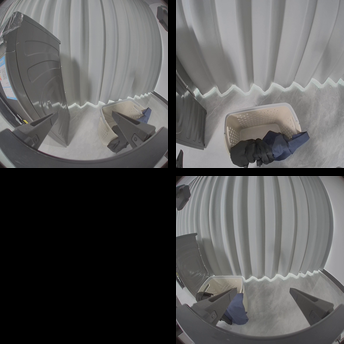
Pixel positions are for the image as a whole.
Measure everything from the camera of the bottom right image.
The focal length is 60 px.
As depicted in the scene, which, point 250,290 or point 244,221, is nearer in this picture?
point 244,221

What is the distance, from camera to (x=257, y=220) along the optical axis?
558 mm

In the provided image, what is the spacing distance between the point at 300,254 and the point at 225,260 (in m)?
1.16

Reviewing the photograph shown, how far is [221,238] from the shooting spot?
690 millimetres

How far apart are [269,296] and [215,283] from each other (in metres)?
0.64

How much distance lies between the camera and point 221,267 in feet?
2.62

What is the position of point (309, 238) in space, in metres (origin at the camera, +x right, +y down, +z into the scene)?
(0.716, -0.312, 0.639)

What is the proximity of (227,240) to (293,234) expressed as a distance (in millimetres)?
811

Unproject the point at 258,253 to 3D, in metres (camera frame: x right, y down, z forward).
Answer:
(-0.023, -0.081, 0.716)

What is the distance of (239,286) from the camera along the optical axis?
524 millimetres

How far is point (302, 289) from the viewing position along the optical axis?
625 millimetres

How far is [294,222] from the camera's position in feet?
1.74

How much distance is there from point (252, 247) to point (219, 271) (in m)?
0.76

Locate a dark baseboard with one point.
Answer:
(334, 280)

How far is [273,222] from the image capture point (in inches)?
21.84

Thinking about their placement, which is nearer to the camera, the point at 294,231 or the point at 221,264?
the point at 294,231

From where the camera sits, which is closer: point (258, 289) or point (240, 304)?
point (240, 304)

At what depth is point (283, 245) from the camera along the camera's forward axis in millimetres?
720
